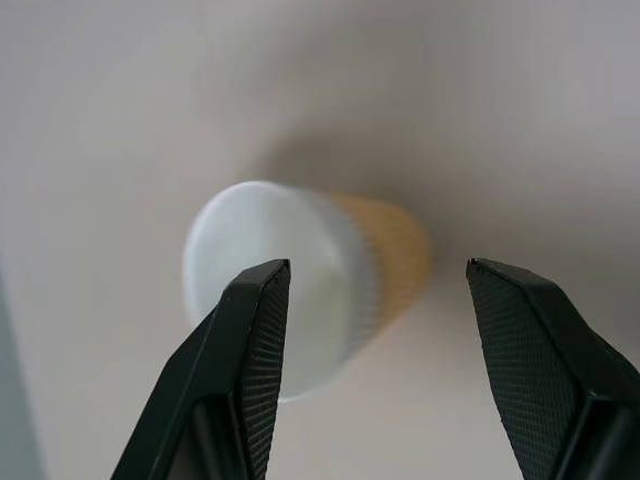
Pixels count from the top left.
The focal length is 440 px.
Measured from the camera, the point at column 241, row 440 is 6.5 cm away.
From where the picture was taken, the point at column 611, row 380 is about 6.0 cm away.
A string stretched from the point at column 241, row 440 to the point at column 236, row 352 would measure 1.3 cm.
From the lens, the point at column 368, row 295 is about 14.3 cm away.
